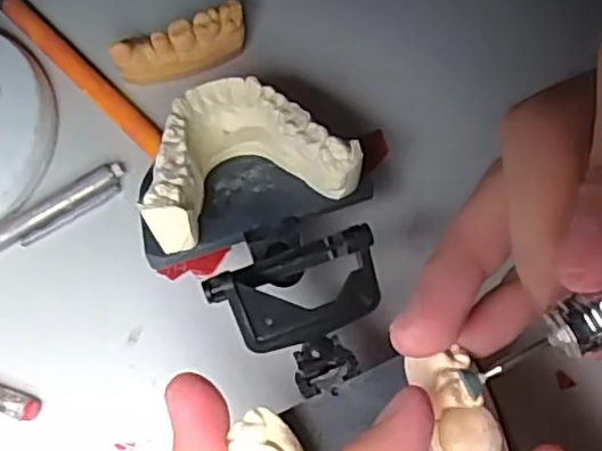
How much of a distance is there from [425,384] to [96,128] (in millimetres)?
166

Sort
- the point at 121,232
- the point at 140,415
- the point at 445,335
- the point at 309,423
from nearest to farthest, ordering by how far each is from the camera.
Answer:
the point at 445,335 < the point at 309,423 < the point at 140,415 < the point at 121,232

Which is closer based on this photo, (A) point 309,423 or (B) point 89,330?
(A) point 309,423

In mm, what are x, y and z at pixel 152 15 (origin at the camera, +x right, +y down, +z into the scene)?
(-58, -83, 277)

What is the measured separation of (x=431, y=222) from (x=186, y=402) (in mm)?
117

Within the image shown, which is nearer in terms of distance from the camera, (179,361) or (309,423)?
(309,423)

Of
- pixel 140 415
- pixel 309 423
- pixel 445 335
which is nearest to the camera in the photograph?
pixel 445 335

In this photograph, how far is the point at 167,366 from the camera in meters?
0.228

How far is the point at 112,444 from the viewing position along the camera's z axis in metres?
0.222

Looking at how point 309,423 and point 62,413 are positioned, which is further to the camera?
point 62,413

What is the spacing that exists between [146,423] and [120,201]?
80 mm

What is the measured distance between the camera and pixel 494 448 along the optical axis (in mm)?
140

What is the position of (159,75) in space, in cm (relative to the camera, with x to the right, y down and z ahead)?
(-5.3, -5.6, 26.2)

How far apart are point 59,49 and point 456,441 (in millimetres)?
214

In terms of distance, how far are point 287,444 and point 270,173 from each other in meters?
0.097

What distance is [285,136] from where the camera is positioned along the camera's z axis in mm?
217

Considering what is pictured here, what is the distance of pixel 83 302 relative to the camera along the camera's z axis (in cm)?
24.0

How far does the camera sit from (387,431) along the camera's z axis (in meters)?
0.133

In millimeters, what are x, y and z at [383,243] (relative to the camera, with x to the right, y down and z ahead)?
(29, 6, 235)

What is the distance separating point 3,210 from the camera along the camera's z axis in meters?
0.246

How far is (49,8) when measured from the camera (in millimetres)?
286

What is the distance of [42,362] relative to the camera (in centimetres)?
23.4
